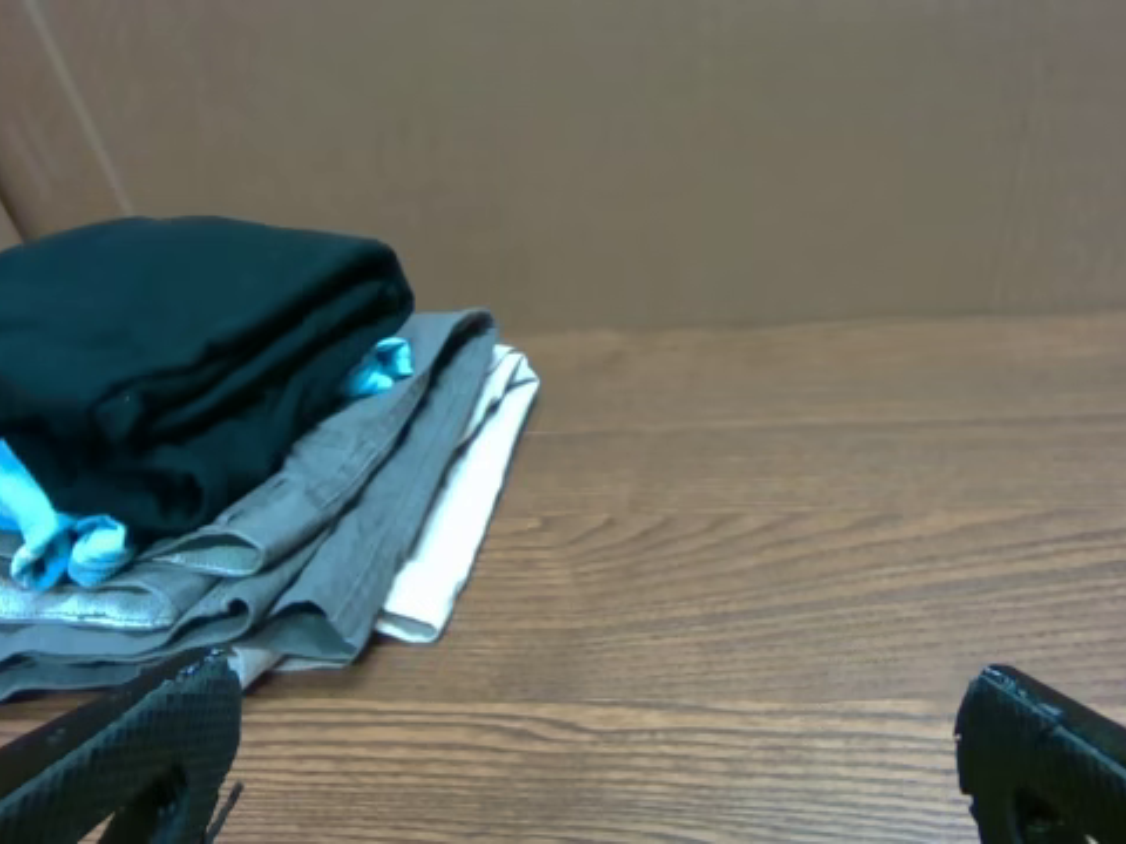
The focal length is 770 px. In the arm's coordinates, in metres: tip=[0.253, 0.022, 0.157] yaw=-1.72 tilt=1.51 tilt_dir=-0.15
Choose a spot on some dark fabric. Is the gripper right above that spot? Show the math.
Dark fabric: at (146, 343)
Spot straight below the gripper: below the picture
Offset right in the picture: about -0.195 m
Offset up in the picture: about 0.227 m
Picture right, in the arm's axes = (cos(yaw), sin(yaw)) = (cos(-1.72), sin(-1.72)) = (-0.149, -0.989)
Picture up, in the arm's axes = (-sin(yaw), cos(yaw)) = (0.989, -0.149)
Move = offset right * picture right + offset up * picture up = -0.195 * (-0.149, -0.989) + 0.227 * (0.989, -0.149) = (0.254, 0.159) m
Goal = tip + move = (0.253, 0.022) + (0.254, 0.159) = (0.507, 0.181) m
Distance to move = sqrt(0.254^2 + 0.159^2) = 0.300 m
Lined up (within 0.02 m)? 0.300 >= 0.02, so no
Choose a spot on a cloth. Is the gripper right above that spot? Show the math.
Cloth: at (317, 531)
Spot straight below the gripper: below the picture
Offset right in the picture: about -0.130 m
Offset up in the picture: about 0.191 m
Picture right, in the arm's axes = (cos(yaw), sin(yaw)) = (cos(-1.72), sin(-1.72)) = (-0.149, -0.989)
Picture up, in the arm's axes = (-sin(yaw), cos(yaw)) = (0.989, -0.149)
Move = offset right * picture right + offset up * picture up = -0.130 * (-0.149, -0.989) + 0.191 * (0.989, -0.149) = (0.208, 0.100) m
Goal = tip + move = (0.253, 0.022) + (0.208, 0.100) = (0.461, 0.122) m
Distance to move = sqrt(0.208^2 + 0.100^2) = 0.231 m
Lined up (within 0.02 m)? 0.231 >= 0.02, so no
